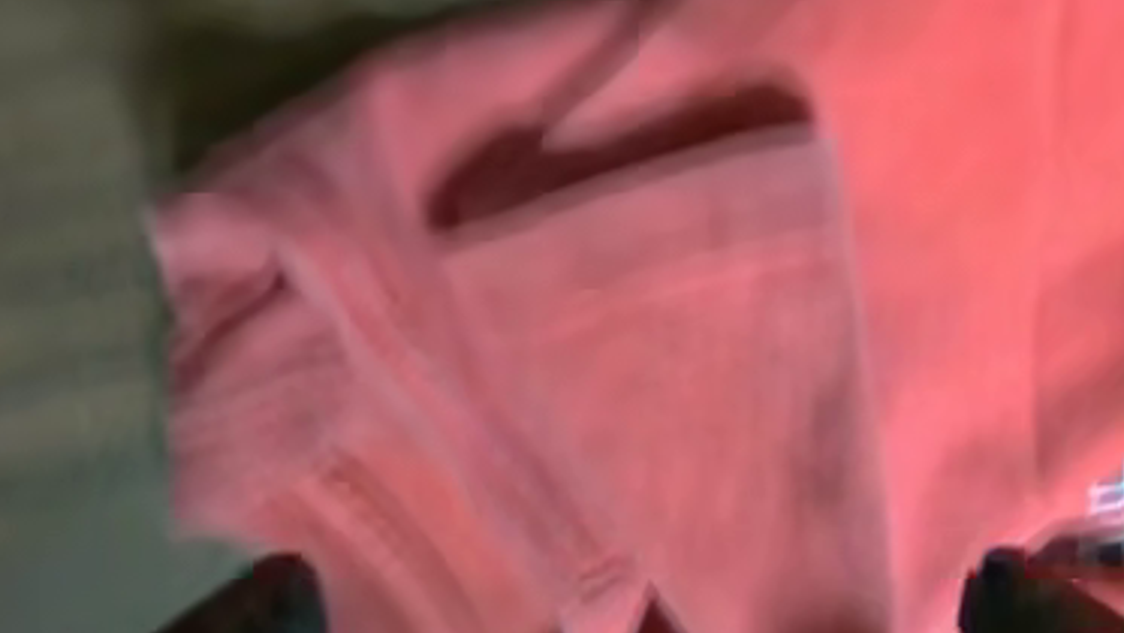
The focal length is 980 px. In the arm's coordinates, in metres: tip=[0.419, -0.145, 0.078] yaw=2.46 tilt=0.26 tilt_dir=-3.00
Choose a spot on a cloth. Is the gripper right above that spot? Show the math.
Cloth: pixel (703, 299)
Where the gripper would land: (561, 335)
Gap right in the image: about 0.025 m
Gap up in the image: about 0.005 m
Image right, in the arm's axes = (cos(yaw), sin(yaw)) = (cos(2.46), sin(2.46)) = (-0.777, 0.630)
Image up, in the arm's axes = (-sin(yaw), cos(yaw)) = (-0.630, -0.777)
Move = gap right * image right + gap up * image up = 0.025 * (-0.777, 0.630) + 0.005 * (-0.630, -0.777) = (-0.023, 0.012) m
Target = tip + move = (0.419, -0.145) + (-0.023, 0.012) = (0.396, -0.133) m
Distance to move = sqrt((-0.023)^2 + 0.012^2) = 0.026 m
Lined up (within 0.02 m)? 0.026 >= 0.02, so no
